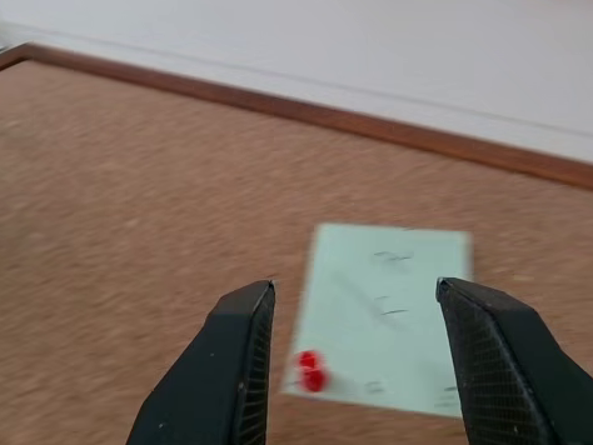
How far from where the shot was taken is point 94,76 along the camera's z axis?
30.3 cm

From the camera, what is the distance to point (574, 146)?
24.2cm

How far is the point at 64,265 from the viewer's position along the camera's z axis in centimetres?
17.5

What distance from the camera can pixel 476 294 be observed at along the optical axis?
88 millimetres

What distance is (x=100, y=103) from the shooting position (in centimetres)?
27.5

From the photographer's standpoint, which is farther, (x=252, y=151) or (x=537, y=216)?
(x=252, y=151)

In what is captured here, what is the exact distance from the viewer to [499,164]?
8.34 inches

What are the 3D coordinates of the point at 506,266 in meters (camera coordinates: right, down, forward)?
(0.072, 0.015, 0.166)

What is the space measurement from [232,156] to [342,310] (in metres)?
0.102

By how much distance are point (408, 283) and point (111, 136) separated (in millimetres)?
164

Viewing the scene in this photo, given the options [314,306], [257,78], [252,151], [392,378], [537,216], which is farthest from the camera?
[257,78]

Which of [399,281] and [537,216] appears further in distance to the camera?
[537,216]

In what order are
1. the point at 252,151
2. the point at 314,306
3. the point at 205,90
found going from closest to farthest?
1. the point at 314,306
2. the point at 252,151
3. the point at 205,90

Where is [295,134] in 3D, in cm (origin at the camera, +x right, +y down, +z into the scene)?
(0.0, -4.2, 24.0)

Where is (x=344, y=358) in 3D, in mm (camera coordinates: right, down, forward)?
(14, 39, 139)

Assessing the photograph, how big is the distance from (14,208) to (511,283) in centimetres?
19.3

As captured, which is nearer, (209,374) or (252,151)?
(209,374)

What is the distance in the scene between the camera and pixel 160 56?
13.62 inches

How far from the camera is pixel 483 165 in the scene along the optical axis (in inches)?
8.41

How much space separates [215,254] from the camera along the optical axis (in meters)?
0.176

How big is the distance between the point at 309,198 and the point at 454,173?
2.52 inches

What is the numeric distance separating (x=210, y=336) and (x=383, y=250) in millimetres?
108

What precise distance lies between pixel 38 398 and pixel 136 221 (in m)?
0.077
